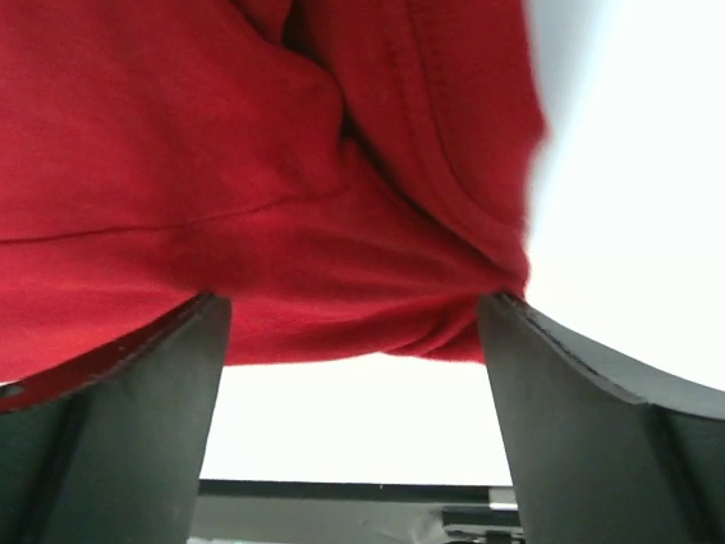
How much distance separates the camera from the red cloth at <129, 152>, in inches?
5.3 inches

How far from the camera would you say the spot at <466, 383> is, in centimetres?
21.0 centimetres

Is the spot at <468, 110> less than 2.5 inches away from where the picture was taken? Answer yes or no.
No

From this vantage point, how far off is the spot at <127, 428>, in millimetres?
86 millimetres

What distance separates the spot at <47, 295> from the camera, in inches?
6.4 inches

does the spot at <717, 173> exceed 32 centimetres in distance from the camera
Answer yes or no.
No

